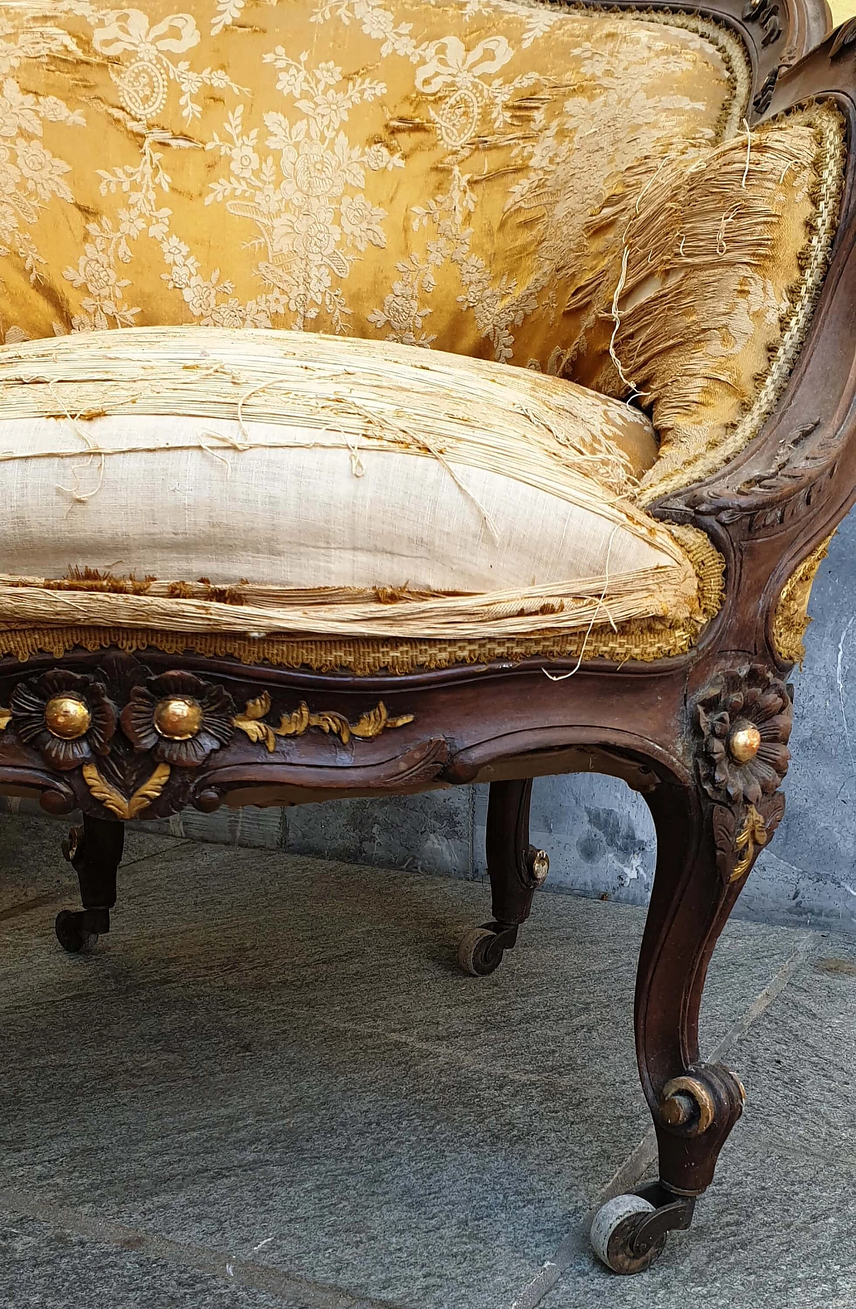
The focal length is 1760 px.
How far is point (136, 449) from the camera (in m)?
0.882
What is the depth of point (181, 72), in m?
1.397
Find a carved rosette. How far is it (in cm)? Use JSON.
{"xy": [742, 760], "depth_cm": 98.3}
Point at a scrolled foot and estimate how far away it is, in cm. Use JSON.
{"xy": [702, 1099], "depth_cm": 101.1}
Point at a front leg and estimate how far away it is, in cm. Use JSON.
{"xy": [686, 943], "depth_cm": 102.5}
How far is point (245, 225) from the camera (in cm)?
139.5
